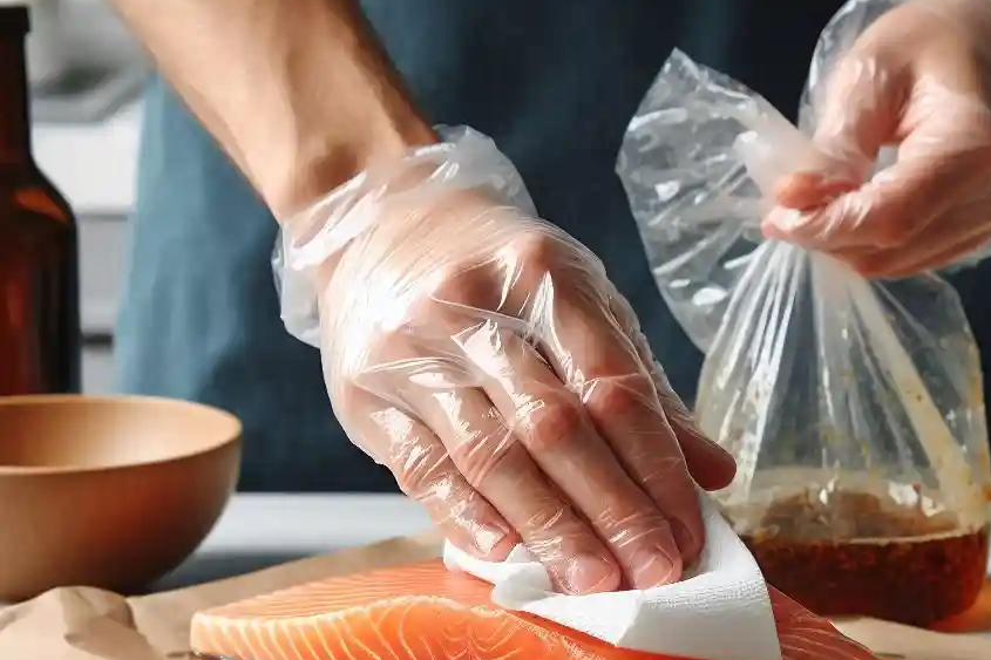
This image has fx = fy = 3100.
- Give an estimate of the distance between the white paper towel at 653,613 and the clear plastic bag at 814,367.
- My estimate is 24.5 cm.
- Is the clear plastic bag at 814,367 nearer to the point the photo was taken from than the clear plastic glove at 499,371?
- No.
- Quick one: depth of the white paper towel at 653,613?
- It's about 92.9 cm away.
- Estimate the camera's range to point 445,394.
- 100.0 cm, roughly.
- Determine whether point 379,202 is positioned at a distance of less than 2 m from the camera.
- Yes.
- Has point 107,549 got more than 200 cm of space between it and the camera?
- No.
